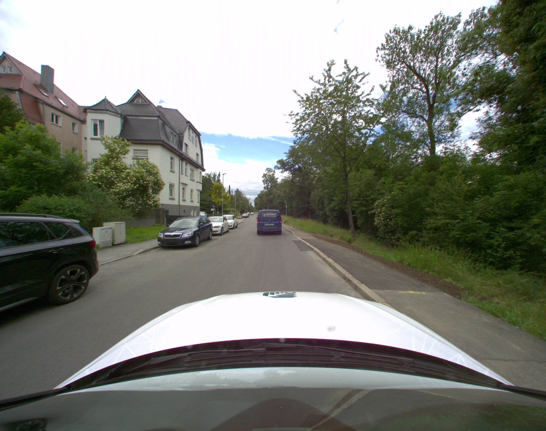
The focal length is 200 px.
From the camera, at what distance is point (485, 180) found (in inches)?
473

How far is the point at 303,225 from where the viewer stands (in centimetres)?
2247

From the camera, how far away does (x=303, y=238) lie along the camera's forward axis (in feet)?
41.9

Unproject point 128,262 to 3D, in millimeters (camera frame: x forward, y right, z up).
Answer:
(6677, -4860, -1547)

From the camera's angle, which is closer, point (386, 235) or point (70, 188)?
point (70, 188)

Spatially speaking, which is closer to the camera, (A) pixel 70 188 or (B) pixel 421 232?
(A) pixel 70 188

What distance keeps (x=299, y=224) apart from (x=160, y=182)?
588 inches

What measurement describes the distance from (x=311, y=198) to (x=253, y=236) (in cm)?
2643

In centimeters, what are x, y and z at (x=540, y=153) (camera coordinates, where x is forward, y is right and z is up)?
(519, 670, 153)

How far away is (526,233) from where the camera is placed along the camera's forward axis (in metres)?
4.85

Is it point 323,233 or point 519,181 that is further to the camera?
point 323,233

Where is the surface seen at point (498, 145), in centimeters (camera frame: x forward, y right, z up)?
(599, 649, 199)

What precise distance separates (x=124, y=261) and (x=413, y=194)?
17.5 m

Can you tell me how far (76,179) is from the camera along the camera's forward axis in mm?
11354

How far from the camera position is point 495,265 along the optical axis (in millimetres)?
9835

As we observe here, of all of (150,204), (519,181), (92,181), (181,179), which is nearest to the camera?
(519,181)

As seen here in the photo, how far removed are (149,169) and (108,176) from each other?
10.0ft

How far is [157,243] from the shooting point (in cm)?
1031

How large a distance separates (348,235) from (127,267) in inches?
526

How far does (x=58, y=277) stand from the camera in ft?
11.2

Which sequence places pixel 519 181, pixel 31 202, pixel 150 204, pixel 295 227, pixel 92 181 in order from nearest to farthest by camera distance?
1. pixel 519 181
2. pixel 31 202
3. pixel 92 181
4. pixel 150 204
5. pixel 295 227

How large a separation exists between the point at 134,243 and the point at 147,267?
5.01 m

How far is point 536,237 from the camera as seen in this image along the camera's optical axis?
4726mm
